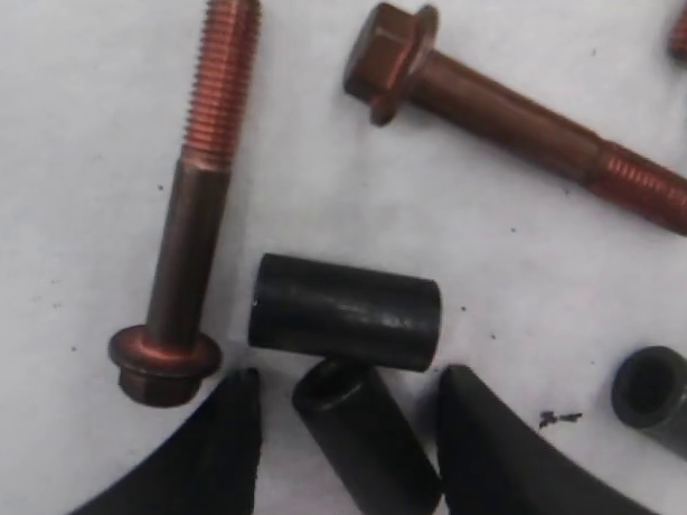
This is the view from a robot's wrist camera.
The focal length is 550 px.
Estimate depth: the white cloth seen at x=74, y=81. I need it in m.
0.092 m

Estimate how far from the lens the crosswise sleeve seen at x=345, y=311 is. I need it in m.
0.099 m

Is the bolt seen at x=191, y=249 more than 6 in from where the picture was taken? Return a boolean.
false

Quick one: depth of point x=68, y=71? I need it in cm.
9.1 cm

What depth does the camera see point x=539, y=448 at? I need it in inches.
3.3 in

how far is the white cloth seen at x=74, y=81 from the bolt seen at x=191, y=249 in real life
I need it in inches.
1.3 in

